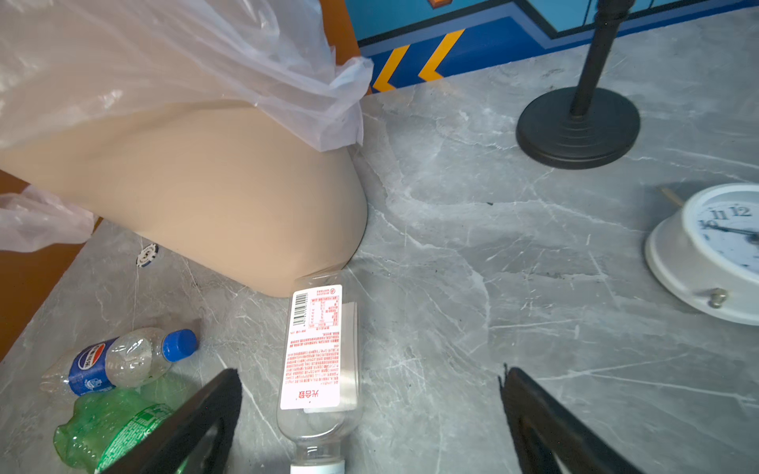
how far to the beige bin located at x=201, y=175 from gripper tips in each direction
(in cm)
Answer: left: 9.8, up: 4.3, forward: 9.5
Does reaching the small white round clock mean moving the hand left or right?
Answer: right
fingers to the white-red label located at x=312, y=356 how far
(in cm)
Answer: 14.8
Along the gripper's pointing direction, how far is the fingertip plane from the small white round clock (cm)?
Answer: 9.7
